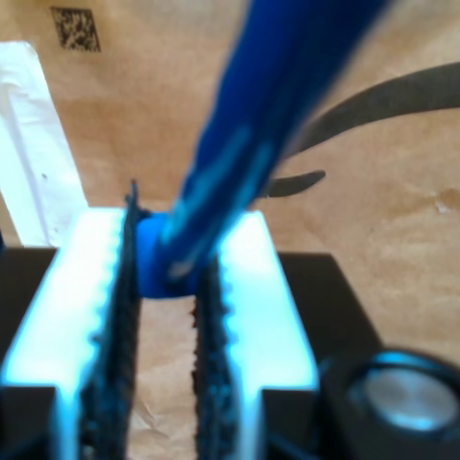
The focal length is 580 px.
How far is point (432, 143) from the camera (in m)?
0.271
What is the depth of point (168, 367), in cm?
36.7
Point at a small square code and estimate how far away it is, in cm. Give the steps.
Position in the image: (77, 27)
Opposite edges: (56, 29), (96, 29)
Apparent span = 96 − 56 = 40 px
Physical span ≈ 1.8 cm
Distance = focal length × physical span ÷ apparent span = 580 × 1.8 ÷ 40 = 26.1 cm
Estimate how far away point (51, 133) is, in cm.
29.5
